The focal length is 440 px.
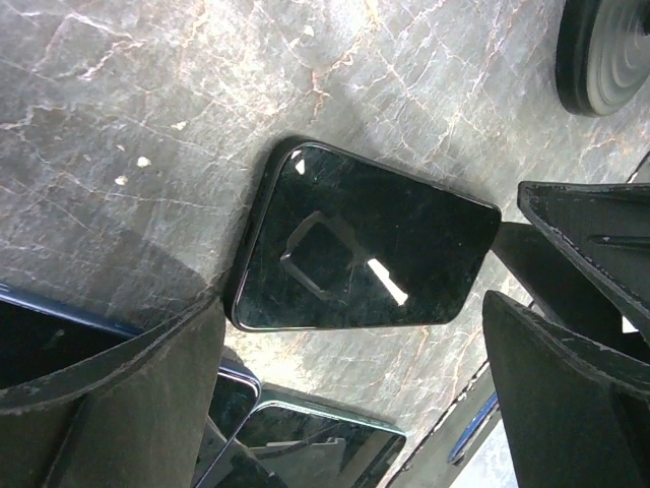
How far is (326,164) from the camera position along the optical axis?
15.1 cm

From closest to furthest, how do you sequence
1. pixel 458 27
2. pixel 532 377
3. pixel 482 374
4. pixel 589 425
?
pixel 589 425 < pixel 532 377 < pixel 458 27 < pixel 482 374

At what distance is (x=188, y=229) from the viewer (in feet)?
0.448

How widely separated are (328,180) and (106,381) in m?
0.097

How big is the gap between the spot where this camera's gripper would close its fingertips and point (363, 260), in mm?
37

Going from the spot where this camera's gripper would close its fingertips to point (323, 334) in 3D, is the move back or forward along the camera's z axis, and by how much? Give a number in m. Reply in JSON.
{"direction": "forward", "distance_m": 0.049}

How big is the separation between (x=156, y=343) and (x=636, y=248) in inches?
6.96

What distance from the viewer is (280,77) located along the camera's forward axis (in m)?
0.132

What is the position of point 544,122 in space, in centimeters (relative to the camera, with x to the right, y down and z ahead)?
(12.4, -6.8, 23.6)

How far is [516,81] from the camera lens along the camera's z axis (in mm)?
203

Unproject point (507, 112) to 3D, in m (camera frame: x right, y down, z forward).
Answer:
(0.090, -0.065, 0.209)

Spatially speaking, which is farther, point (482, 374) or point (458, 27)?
point (482, 374)

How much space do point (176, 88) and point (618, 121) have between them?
0.312 meters

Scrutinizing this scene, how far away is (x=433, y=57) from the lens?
0.541ft

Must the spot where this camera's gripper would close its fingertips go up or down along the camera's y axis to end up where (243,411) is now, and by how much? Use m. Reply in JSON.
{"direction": "down", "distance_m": 0.046}

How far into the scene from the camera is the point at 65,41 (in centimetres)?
10.0

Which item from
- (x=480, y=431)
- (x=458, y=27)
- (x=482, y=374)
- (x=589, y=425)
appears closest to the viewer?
(x=589, y=425)

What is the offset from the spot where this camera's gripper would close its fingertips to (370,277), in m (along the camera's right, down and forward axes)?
(0.008, -0.005, 0.041)

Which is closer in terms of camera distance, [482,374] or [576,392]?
[576,392]

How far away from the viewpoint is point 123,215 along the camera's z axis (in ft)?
0.405

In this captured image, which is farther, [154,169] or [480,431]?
[480,431]

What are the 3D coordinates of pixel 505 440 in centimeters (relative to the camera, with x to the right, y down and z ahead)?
(19.4, 21.2, 45.5)

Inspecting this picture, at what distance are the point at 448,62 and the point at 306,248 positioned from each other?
9.3cm

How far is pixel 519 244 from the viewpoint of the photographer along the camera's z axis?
0.773 ft

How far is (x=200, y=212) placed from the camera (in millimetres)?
136

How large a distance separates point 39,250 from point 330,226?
0.088 metres

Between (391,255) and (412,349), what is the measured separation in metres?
0.085
